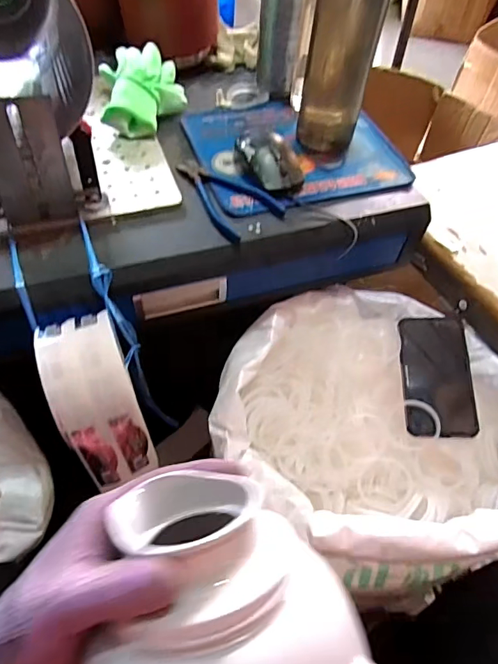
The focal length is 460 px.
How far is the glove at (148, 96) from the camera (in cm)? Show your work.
Edge pixels: (148, 42), (148, 137)
Real size parallel to the image plane ≈ 12.3 cm
Apparent size = 137 − 42 = 95 px
Depth = focal length × real size / apparent size = 460 × 12.3 / 95 = 59.6 cm
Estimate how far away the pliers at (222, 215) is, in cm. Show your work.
Edge pixels: (183, 163), (237, 243)
Real size parallel to the image plane ≈ 11.3 cm
Apparent size = √((237 − 183)² + (243 − 163)²) = 97 px
Depth = focal length × real size / apparent size = 460 × 11.3 / 97 = 53.6 cm
